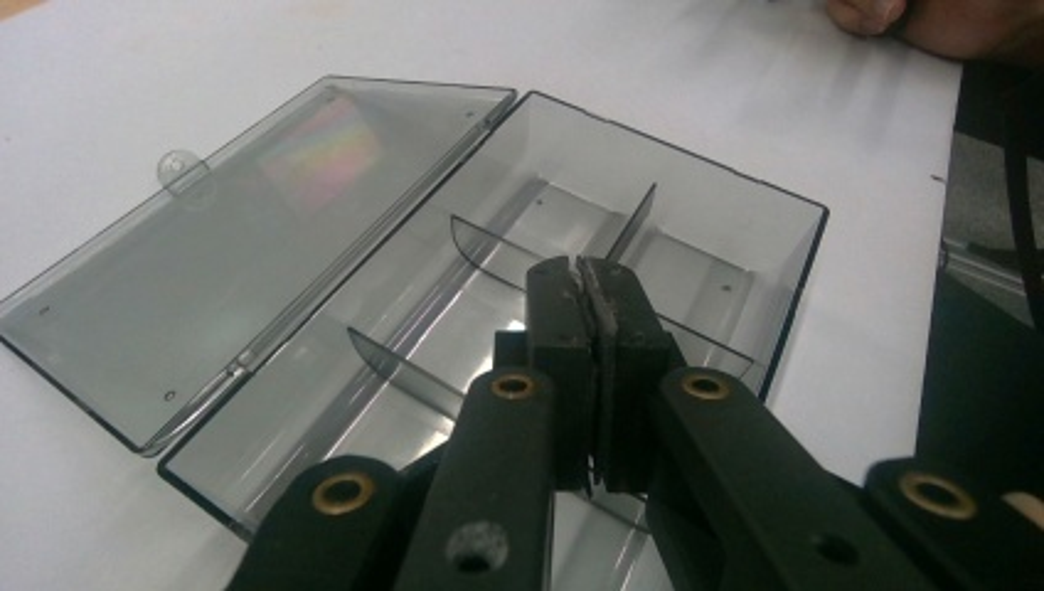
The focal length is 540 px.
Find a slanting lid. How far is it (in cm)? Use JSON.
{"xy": [153, 316], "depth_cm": 20.2}
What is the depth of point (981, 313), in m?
0.339
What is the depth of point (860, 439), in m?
0.187
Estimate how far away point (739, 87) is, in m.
0.303
